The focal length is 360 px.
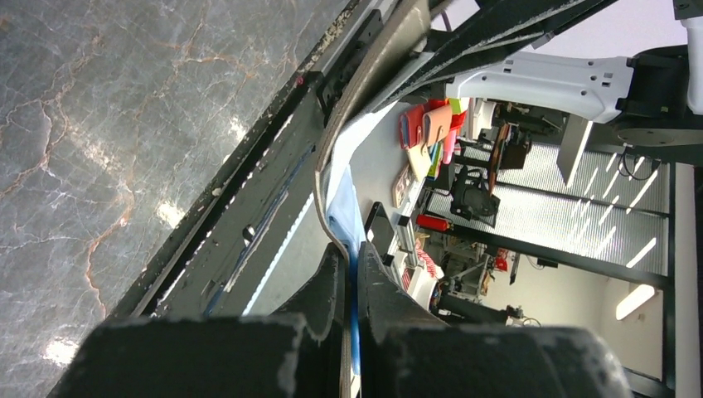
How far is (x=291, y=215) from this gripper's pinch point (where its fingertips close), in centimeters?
32.7

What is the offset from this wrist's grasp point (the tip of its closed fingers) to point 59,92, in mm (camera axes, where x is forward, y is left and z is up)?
(66, 179, 84)

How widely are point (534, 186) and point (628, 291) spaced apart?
60.48 inches

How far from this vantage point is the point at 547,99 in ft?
1.363

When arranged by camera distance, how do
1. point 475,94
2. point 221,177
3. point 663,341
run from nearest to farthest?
point 221,177 → point 475,94 → point 663,341

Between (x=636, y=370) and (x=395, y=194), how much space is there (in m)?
4.404

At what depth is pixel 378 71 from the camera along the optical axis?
0.411 ft

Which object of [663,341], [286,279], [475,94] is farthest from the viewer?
[663,341]

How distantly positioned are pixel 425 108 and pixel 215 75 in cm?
58.9

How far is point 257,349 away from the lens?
0.031 metres

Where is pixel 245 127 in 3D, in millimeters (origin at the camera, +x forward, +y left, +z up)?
(362, 113, 74)

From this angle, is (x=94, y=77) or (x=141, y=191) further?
(x=141, y=191)

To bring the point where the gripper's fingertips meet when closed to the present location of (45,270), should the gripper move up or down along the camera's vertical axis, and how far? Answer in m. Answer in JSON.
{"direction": "down", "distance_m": 0.027}

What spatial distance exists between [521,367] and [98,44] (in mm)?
292

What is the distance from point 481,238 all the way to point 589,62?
4.104m

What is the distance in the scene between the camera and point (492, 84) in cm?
43.2

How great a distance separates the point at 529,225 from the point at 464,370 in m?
4.663

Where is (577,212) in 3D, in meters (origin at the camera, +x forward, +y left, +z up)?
(4.071, -2.508, -0.136)

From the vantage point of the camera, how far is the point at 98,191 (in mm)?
249

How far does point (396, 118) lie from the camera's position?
0.736 metres

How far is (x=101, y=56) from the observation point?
232 mm

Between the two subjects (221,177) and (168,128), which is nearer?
(168,128)

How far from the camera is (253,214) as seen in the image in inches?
15.80

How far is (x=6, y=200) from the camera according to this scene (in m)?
0.205

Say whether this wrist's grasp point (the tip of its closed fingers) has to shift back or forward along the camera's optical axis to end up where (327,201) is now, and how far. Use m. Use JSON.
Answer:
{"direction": "back", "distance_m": 0.030}

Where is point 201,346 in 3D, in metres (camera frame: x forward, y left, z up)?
(0.031, 0.014, -0.013)

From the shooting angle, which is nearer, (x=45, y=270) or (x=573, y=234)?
(x=45, y=270)
